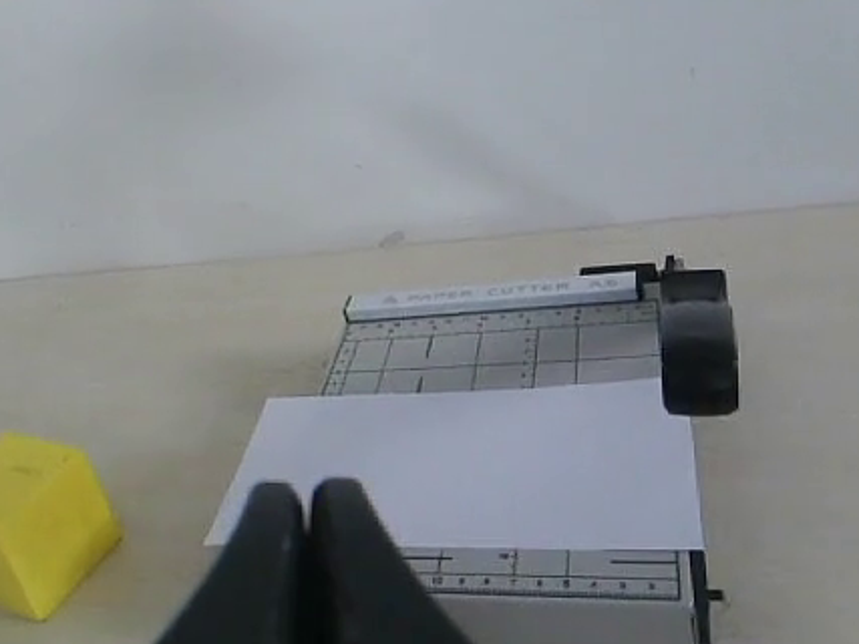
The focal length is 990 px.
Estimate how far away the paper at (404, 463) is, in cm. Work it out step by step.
Actual size ≈ 20.8 cm
Endpoints: (242, 463), (693, 463)
Apparent size = 693 - 242 = 451 px
Depth = focal length * actual size / apparent size = 990 * 20.8 / 451 = 45.7 cm
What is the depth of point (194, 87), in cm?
70.4
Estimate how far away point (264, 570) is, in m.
0.09
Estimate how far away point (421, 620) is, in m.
0.09
